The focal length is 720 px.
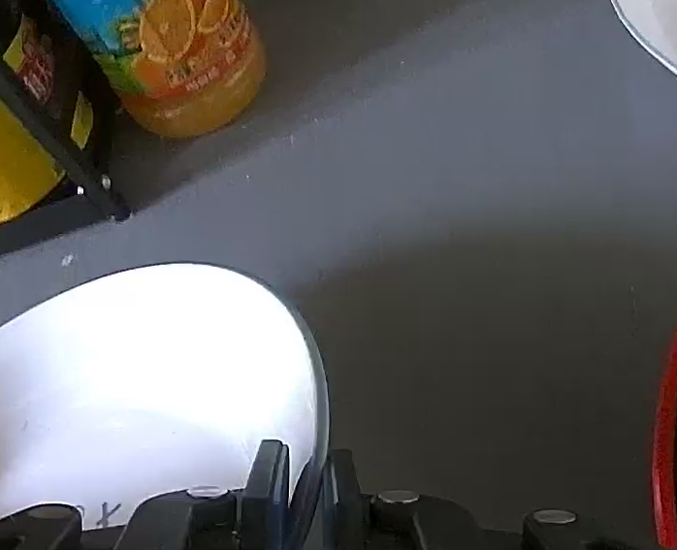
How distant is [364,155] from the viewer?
0.348 m

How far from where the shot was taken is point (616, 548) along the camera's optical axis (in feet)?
0.257

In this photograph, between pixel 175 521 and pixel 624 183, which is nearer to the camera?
pixel 175 521

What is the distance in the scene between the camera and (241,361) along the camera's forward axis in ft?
0.607

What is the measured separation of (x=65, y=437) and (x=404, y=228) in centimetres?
17.6

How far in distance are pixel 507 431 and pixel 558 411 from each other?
20 mm

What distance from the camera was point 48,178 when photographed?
0.357 meters

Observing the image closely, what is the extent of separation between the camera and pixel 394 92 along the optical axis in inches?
14.34

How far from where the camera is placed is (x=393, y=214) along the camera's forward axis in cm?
32.4

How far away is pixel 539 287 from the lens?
0.285 m

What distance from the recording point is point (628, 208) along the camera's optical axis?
0.954ft

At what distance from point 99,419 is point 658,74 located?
0.295 metres

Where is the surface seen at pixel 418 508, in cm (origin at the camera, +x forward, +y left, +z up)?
(9.6, -1.1, -3.2)

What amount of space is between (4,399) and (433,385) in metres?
0.159

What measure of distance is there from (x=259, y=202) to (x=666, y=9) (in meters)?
0.232

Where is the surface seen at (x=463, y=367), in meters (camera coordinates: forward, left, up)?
(0.278, -0.049, -0.036)

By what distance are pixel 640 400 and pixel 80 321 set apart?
0.198 m

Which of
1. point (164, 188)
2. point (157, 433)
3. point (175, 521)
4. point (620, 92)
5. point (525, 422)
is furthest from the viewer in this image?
point (164, 188)

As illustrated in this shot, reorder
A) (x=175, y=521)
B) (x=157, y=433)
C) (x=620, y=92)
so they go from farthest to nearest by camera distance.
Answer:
(x=620, y=92) > (x=157, y=433) > (x=175, y=521)

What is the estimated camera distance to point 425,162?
1.098ft

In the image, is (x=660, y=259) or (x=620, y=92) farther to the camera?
(x=620, y=92)

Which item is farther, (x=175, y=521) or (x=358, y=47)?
(x=358, y=47)

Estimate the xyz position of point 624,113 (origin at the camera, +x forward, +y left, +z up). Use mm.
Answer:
(316, -135, 76)
